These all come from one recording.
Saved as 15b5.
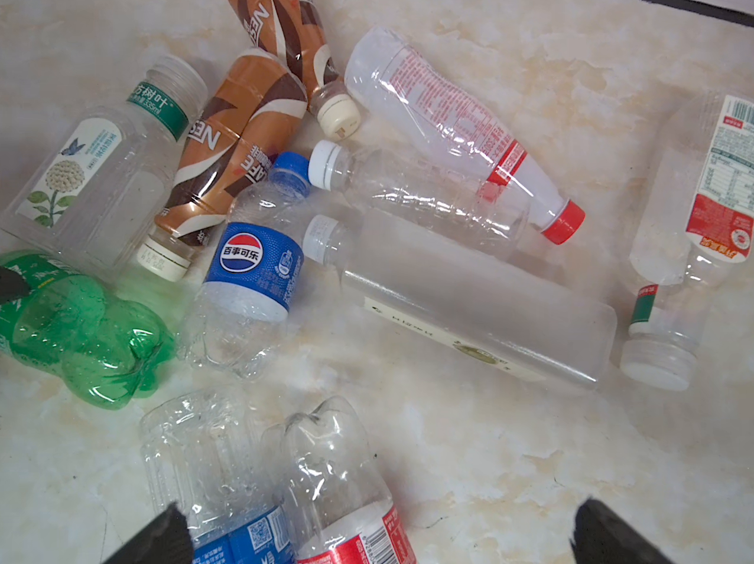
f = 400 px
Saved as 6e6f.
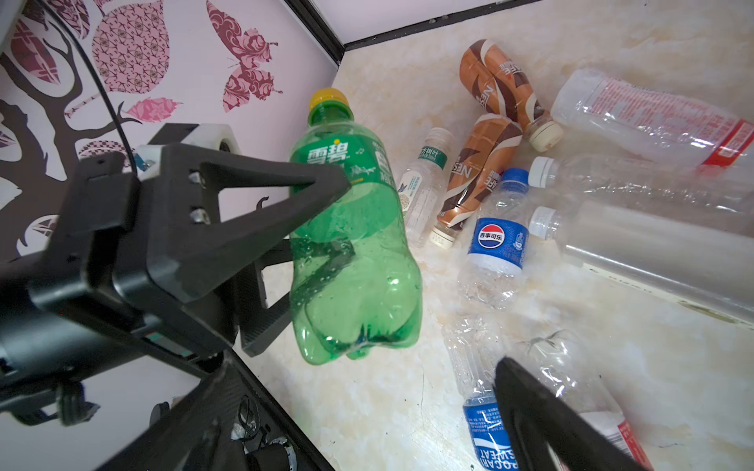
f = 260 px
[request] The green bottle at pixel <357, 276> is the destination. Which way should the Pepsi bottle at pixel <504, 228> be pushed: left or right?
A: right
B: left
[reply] B
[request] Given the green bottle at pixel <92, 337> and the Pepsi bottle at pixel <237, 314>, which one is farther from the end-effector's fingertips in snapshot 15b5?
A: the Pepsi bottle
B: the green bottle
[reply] B
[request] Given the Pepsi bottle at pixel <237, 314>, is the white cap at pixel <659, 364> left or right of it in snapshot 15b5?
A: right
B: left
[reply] A
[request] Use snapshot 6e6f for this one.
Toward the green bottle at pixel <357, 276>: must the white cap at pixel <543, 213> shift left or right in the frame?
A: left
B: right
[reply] A
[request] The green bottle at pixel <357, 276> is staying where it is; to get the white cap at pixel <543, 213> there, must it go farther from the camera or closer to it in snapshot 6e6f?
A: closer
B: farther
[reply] A
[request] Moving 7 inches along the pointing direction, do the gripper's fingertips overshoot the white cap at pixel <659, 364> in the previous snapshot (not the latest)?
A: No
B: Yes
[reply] B
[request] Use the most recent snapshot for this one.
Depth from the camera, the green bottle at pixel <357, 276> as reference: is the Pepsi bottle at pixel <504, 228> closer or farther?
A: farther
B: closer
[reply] A
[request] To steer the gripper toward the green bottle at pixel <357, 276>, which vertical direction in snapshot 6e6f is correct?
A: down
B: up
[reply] B
